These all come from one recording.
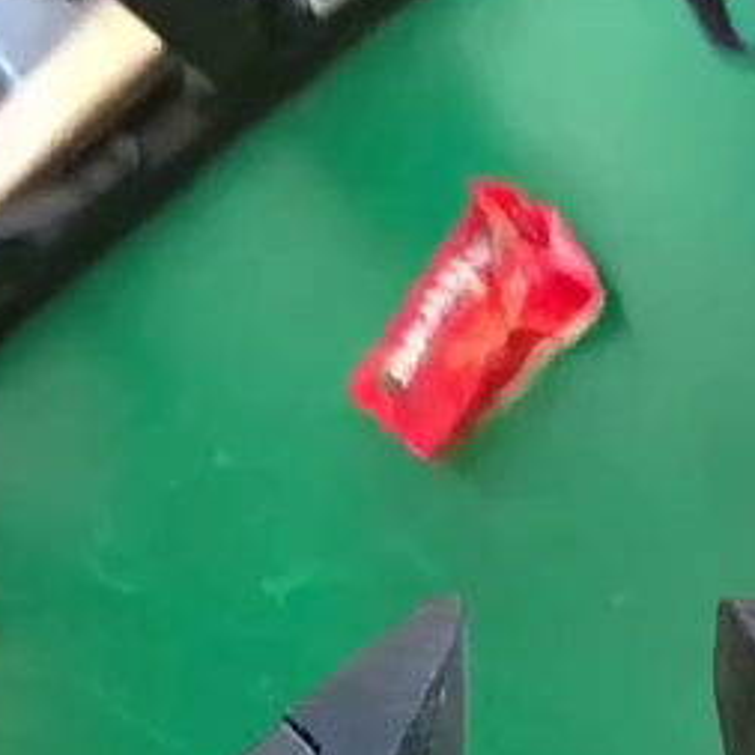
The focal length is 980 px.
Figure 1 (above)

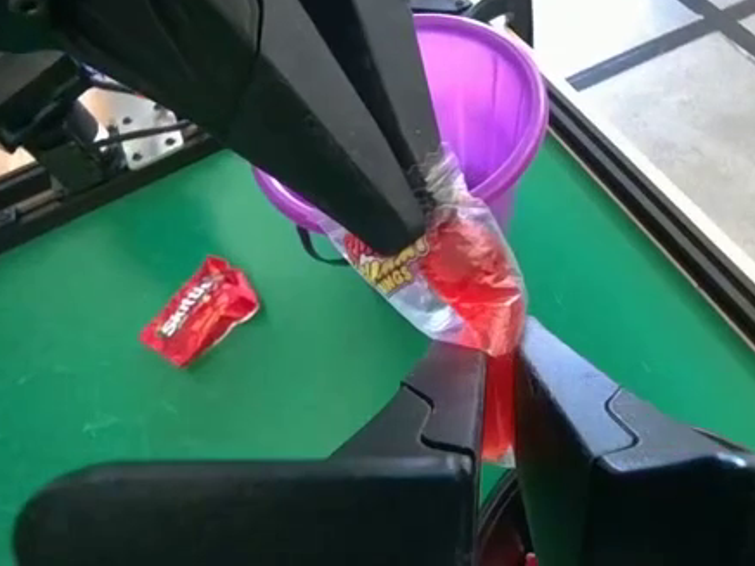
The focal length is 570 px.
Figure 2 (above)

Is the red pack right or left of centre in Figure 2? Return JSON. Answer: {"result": "left"}
